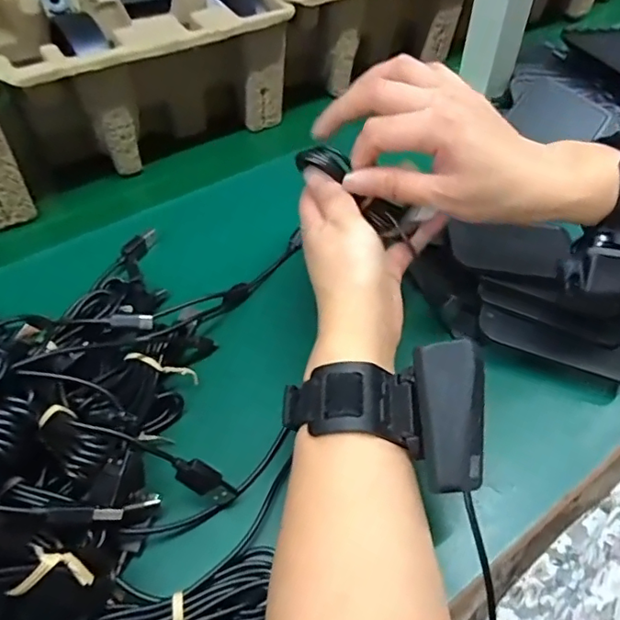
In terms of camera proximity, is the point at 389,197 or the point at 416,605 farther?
the point at 389,197

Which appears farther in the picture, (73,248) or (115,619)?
(73,248)

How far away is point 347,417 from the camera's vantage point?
0.25 m

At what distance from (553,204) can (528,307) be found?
0.273 feet

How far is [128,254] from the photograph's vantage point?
15.55 inches

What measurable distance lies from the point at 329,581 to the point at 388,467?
57mm

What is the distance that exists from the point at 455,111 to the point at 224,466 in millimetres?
236

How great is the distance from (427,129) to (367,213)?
71 millimetres

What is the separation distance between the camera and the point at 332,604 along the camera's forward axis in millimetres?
207

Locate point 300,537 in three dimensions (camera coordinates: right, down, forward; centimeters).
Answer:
(-0.3, 9.5, 22.9)

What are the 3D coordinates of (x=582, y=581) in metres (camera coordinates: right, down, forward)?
(0.168, 0.167, 0.322)

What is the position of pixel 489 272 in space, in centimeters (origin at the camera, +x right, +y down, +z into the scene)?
(12.4, -2.6, 36.5)

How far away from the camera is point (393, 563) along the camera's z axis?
221 millimetres

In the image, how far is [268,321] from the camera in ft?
1.24

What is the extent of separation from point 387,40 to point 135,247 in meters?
0.36

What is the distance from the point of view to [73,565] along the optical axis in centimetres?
22.1

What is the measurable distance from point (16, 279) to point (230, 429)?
18.9cm

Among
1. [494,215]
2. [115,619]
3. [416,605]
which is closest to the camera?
[416,605]

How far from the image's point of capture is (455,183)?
0.965ft

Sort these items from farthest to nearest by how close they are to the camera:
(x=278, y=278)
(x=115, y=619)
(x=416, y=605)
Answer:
(x=278, y=278) > (x=115, y=619) > (x=416, y=605)

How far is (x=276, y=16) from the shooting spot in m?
0.44

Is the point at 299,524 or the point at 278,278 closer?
the point at 299,524

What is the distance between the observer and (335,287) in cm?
28.3
